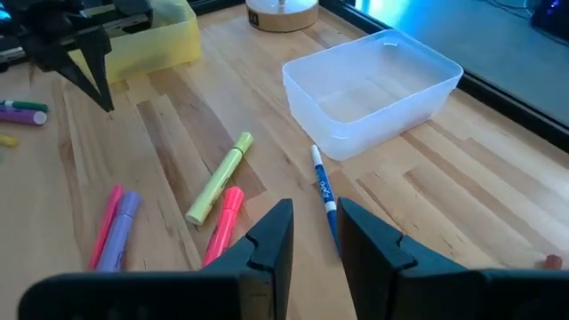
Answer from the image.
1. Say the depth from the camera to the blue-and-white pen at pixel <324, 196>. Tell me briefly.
Around 29.4 centimetres.
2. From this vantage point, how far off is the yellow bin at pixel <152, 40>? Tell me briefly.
I'd estimate 42.2 centimetres.
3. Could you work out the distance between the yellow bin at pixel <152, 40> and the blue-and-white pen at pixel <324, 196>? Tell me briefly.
That's roughly 34.6 centimetres.
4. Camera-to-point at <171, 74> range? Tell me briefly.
That's 45.4 centimetres.
